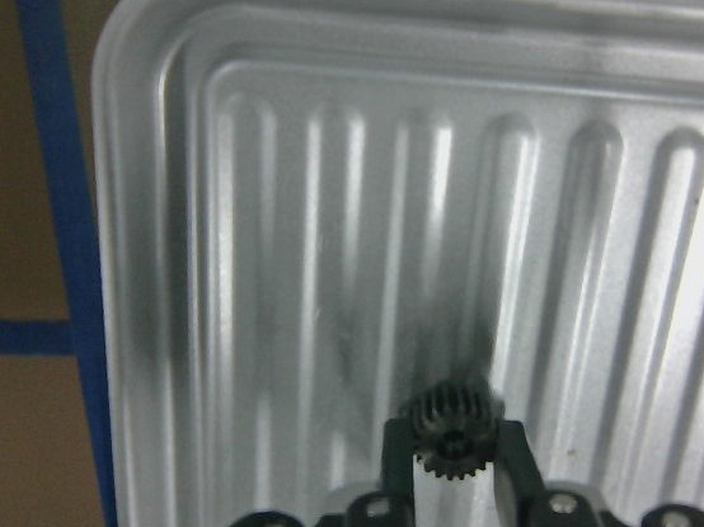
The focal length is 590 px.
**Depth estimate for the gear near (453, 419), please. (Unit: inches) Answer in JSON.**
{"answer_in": 5.7}

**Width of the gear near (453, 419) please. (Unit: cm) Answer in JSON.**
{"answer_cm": 2.0}

